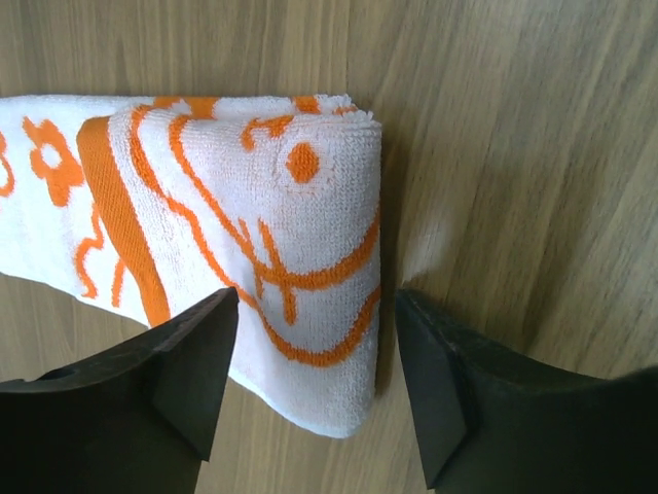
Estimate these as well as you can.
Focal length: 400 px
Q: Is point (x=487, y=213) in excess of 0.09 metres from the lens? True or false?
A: true
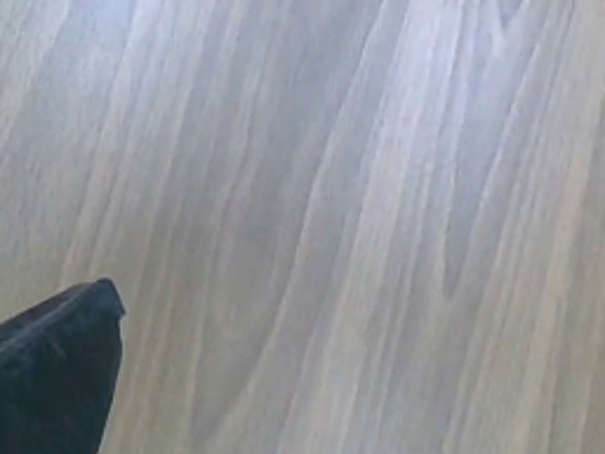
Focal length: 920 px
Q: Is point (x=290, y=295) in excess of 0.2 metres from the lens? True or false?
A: true
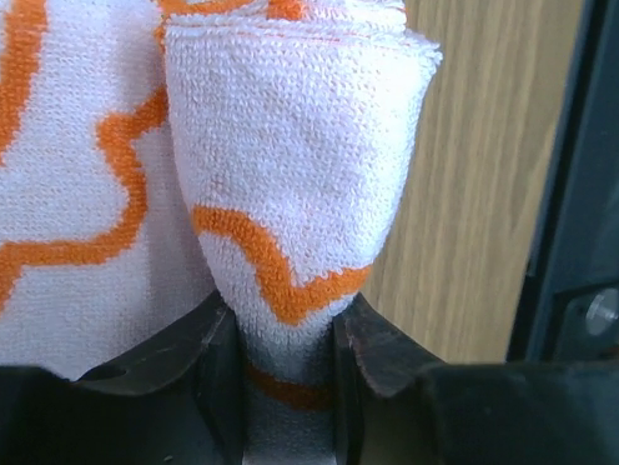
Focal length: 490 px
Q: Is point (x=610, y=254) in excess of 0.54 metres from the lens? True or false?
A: false
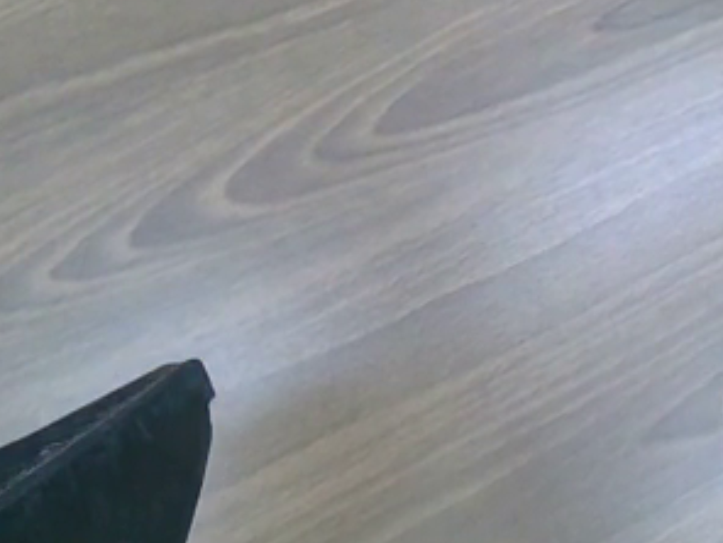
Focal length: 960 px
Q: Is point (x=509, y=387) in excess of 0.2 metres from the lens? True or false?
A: true
